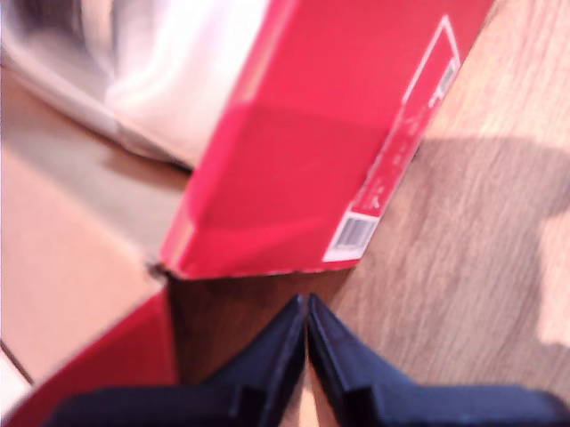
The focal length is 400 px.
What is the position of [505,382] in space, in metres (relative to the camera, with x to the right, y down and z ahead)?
(0.077, 0.059, 0.148)

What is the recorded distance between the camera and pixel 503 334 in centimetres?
15.0

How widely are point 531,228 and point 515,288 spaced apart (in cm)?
2.3

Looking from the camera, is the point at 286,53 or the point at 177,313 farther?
the point at 177,313

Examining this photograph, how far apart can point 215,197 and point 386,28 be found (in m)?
0.057

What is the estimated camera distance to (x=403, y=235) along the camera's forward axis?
0.555 feet

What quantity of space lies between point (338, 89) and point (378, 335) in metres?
0.116

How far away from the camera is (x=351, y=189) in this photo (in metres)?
0.120

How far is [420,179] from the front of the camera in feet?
0.547

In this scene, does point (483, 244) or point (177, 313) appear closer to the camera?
point (483, 244)

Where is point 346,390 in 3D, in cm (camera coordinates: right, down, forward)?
(0.9, 3.1, 7.4)

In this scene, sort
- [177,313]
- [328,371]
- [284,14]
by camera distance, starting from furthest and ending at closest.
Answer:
[177,313] > [328,371] > [284,14]

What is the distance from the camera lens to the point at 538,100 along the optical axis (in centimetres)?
14.9

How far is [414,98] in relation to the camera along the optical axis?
12.5cm

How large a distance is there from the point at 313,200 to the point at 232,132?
3.9 centimetres

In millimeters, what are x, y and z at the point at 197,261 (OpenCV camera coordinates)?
(-20, 8, 80)

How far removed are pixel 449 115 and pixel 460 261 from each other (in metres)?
0.059

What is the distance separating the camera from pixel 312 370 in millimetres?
114

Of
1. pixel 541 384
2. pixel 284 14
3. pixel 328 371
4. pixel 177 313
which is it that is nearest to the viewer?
pixel 284 14

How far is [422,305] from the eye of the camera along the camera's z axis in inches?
6.45

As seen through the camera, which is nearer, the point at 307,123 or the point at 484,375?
the point at 307,123

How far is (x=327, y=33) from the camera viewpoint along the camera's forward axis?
77 mm
